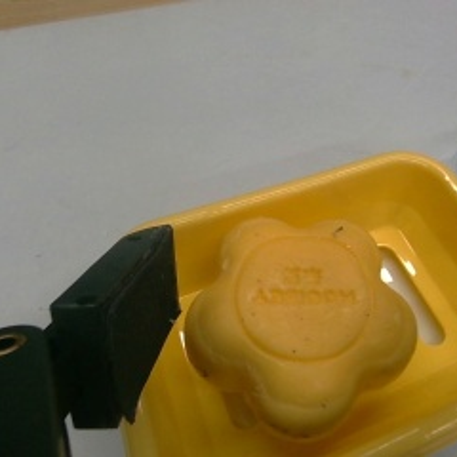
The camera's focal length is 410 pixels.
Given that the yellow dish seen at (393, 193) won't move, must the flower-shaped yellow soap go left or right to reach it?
Right.
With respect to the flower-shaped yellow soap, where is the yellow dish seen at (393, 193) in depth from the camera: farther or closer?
Farther.
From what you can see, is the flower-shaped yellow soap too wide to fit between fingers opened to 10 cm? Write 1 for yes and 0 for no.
0
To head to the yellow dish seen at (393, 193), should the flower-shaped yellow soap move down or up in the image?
Up.
